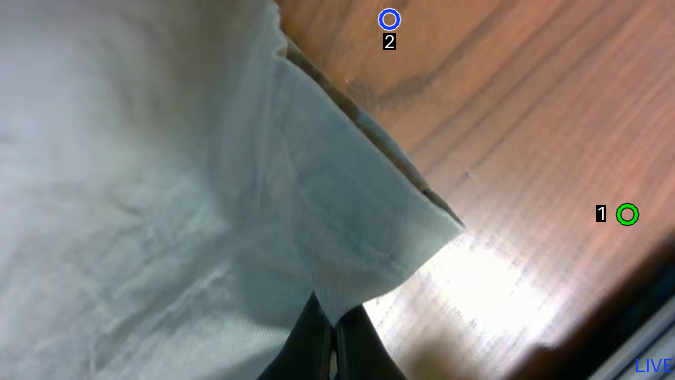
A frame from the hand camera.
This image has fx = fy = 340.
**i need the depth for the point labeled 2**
roughly 17.8 cm

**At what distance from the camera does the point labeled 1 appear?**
roughly 19.3 cm

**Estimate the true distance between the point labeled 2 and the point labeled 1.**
roughly 17.3 cm

